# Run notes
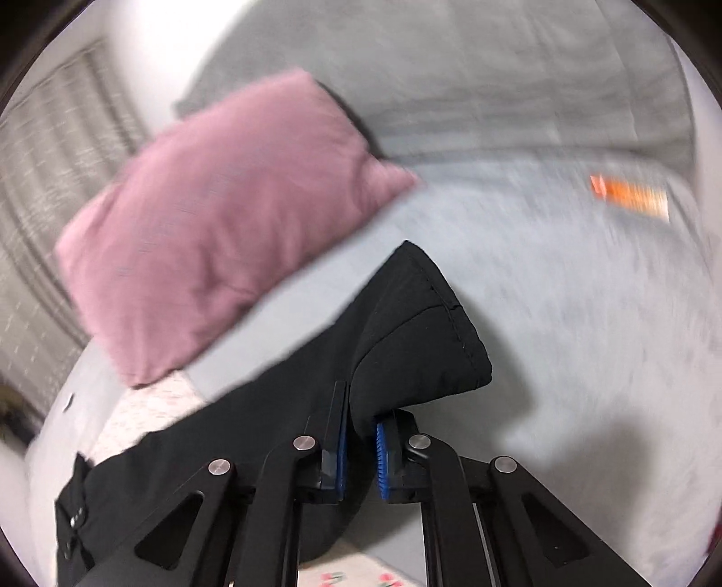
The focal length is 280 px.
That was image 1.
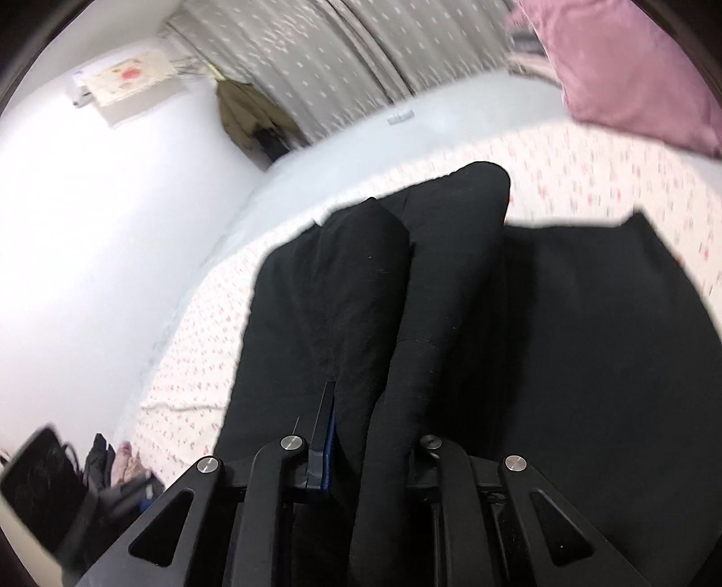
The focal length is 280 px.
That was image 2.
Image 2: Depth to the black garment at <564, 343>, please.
Looks like 5.9 inches.
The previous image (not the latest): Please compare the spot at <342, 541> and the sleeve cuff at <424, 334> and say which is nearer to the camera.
The sleeve cuff at <424, 334>, it seems.
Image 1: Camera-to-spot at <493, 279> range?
9.6 inches or so.
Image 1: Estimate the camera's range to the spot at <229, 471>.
Looks like 2.6 inches.
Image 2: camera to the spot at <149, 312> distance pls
The spot at <149, 312> sits about 49.1 inches away.
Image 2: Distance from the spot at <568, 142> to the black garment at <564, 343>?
I'd say 14.9 inches.
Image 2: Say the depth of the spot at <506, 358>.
Roughly 6.4 inches from the viewpoint.
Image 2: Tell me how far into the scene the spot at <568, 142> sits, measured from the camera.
It's about 11.1 inches away.
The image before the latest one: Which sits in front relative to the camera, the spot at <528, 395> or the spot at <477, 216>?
The spot at <528, 395> is closer.
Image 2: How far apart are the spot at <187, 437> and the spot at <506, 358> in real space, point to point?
Approximately 16.9 inches.
